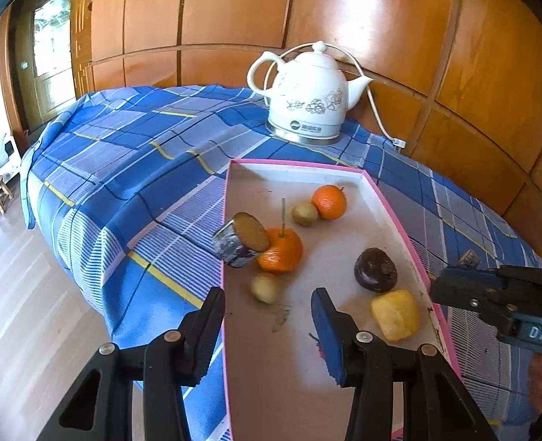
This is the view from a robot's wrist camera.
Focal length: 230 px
Does the camera see the point at column 381, row 189 at a greater distance than the point at column 324, row 136? Return JSON.
Answer:
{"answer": false}
Can you tell how far the point at column 163, row 313 is from the camera in inches? No need to be exact. Return JSON.
Answer:
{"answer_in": 6}
What's the camera's distance to the point at column 249, row 375 in inches? No need to be exact. Return JSON.
Answer:
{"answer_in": 5}
What's the range from the camera to the point at column 136, row 210 in inches? No need to be exact. Return JSON.
Answer:
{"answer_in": 8}
Distance of the point at column 403, row 219 from the lens in inches? No need to be exact. Return JSON.
Answer:
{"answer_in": 11}
